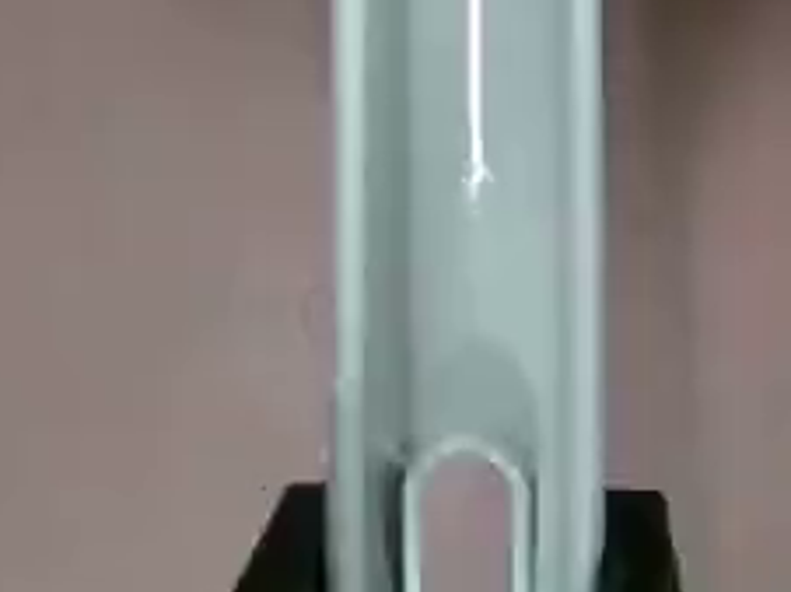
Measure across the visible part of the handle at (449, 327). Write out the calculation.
True span ≈ 2.7 cm
Opposite edges: (340, 323), (599, 333)
Span in pixels = √((599 - 340)² + (333 - 323)²) = 259 px
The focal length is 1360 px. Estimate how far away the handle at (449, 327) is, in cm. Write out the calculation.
Depth = focal length × true span / span in pixels = 1360 × 2.7 / 259 = 14.2 cm
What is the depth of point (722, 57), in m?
0.253
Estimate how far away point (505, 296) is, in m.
0.147
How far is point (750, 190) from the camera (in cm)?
25.8
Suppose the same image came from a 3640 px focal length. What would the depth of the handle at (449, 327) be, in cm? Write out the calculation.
Depth = focal length × true span / span in pixels = 3640 × 2.7 / 259 = 37.9 cm
